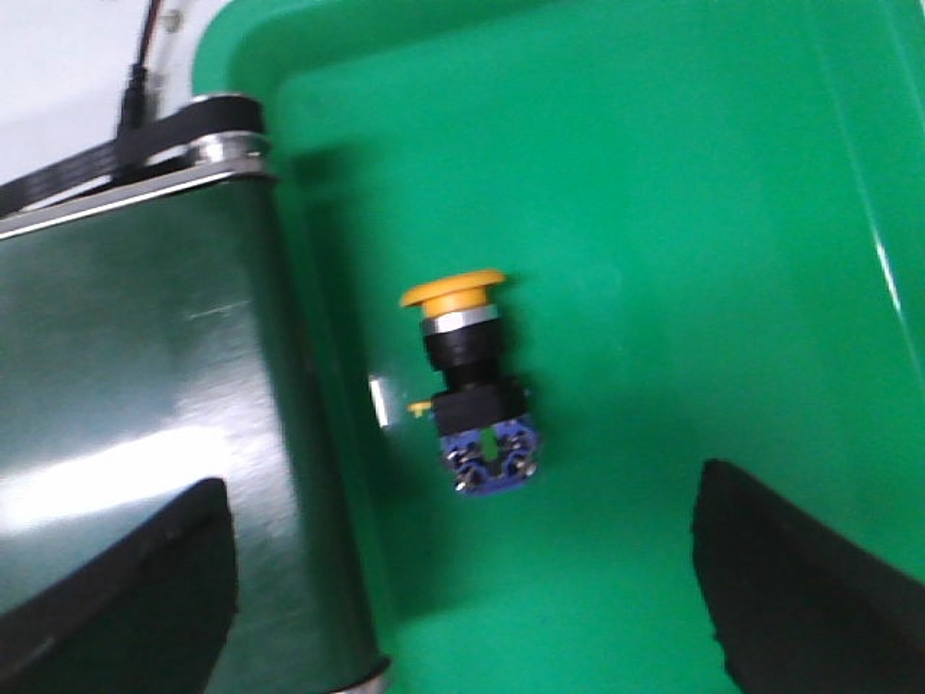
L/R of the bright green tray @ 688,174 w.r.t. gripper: right
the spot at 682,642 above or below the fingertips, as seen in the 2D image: below
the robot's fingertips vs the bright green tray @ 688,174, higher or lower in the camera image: lower
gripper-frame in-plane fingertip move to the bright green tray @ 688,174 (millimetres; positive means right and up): [88, 29]
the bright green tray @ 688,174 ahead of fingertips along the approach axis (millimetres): 192
